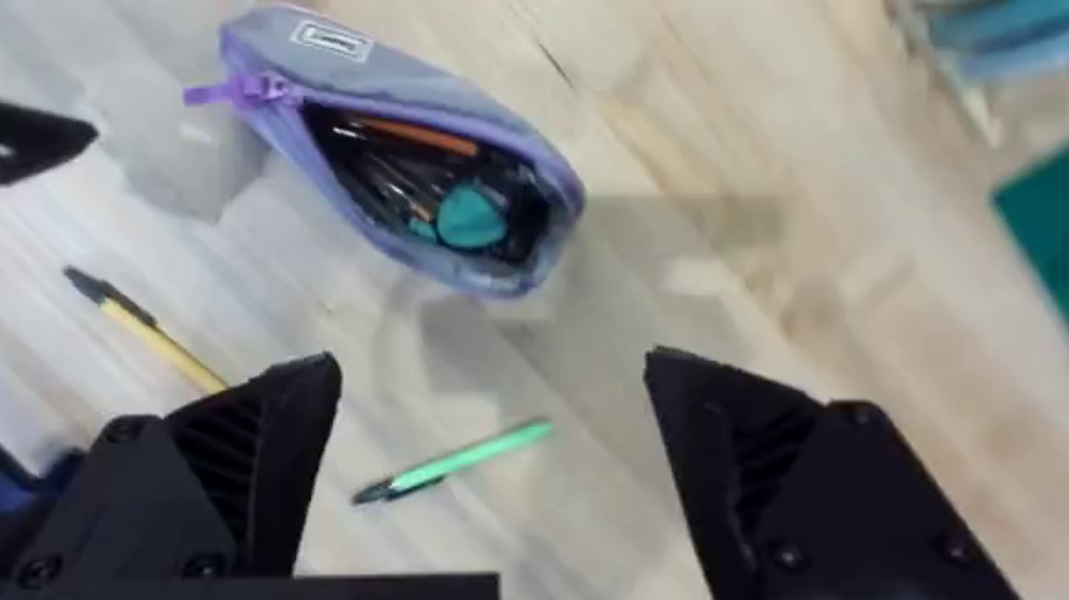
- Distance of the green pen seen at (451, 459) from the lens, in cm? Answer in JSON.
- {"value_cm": 45.0}
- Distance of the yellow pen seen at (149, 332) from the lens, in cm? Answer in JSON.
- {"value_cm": 44.0}
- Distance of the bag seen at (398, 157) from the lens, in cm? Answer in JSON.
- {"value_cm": 39.1}
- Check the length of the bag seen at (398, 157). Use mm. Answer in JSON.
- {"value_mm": 207}
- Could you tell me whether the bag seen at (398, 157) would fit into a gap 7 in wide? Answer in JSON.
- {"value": true}
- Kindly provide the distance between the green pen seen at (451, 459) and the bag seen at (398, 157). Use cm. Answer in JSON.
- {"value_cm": 19.8}
